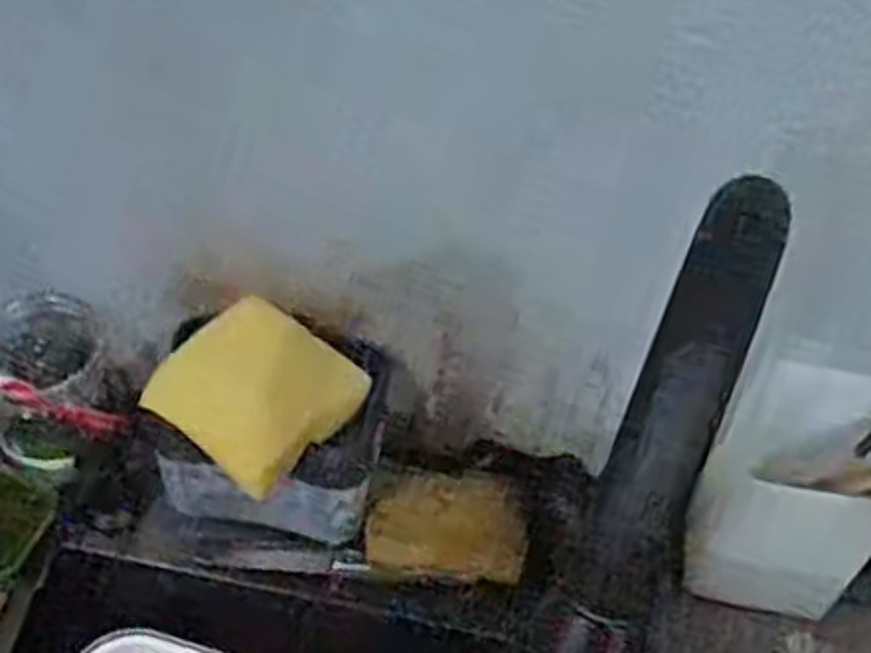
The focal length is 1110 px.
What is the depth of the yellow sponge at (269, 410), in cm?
65.1
